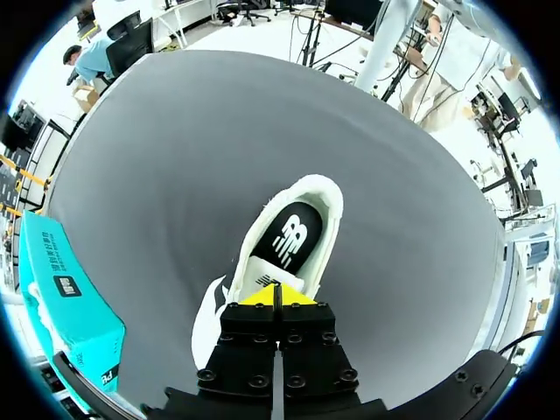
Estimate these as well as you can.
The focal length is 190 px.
Can you estimate how far point <220, 350> is from point <399, 272> in m?
Answer:
0.295m
Tell me how far it is between point <148, 173> and point <127, 145>. I need it in m.
Answer:
0.123m
Tell which is farther away: point <424, 119> or point <127, 145>.
Answer:
Point <424, 119>
Does the camera see point <148, 173> at a greater distance than point <165, 275>? True or false?
Answer:
True
Report the depth value at point <308, 291>. I need it in m.
Answer:
0.150m
Which is closer to where the photo was taken from, point <399, 272> or point <220, 350>?
Answer:
Point <220, 350>
